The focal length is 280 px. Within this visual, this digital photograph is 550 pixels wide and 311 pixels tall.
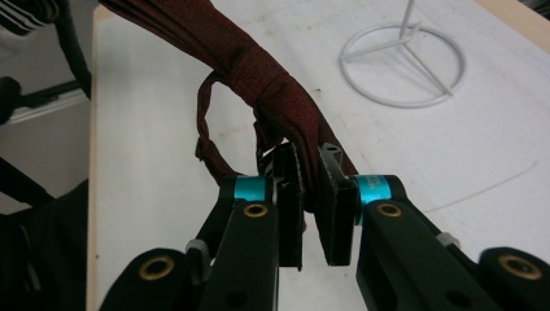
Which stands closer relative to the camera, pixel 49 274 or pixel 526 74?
pixel 526 74

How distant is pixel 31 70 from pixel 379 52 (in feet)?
5.53

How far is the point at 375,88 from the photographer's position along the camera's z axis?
31.1 centimetres

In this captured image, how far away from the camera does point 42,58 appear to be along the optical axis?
1403 millimetres

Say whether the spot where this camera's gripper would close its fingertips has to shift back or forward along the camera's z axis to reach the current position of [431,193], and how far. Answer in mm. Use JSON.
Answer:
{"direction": "forward", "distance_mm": 131}

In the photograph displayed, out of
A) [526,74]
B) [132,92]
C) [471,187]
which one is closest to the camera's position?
[471,187]

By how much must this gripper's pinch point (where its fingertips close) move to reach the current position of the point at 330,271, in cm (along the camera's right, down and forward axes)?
(3.5, 8.6, 11.0)

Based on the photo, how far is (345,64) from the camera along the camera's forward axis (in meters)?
0.33

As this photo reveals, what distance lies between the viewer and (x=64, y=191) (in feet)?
3.27

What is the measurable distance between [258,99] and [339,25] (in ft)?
1.11

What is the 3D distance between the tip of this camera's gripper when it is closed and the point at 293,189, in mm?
32

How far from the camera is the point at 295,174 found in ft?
0.29

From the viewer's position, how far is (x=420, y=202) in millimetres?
241

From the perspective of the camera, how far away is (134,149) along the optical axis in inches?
12.24

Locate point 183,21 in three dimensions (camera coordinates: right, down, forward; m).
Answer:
(-0.027, -0.040, 0.084)

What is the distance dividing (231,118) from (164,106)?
9.0cm

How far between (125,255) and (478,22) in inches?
18.46

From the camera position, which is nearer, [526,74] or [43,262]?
[526,74]

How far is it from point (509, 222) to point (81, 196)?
51.8 cm

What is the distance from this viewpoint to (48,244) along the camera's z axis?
15.07 inches

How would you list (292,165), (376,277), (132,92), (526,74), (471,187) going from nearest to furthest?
(376,277)
(292,165)
(471,187)
(526,74)
(132,92)

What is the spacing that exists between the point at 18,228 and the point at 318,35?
1.636ft

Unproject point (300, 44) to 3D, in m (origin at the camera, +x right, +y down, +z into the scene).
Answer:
(0.033, -0.143, 0.365)

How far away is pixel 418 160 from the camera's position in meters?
0.26

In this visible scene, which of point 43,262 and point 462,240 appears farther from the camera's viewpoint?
point 43,262

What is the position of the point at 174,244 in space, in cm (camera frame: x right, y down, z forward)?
(-8.9, 7.9, 25.0)

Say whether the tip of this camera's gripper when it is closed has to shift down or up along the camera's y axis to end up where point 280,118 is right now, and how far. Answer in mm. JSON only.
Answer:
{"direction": "up", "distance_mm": 18}
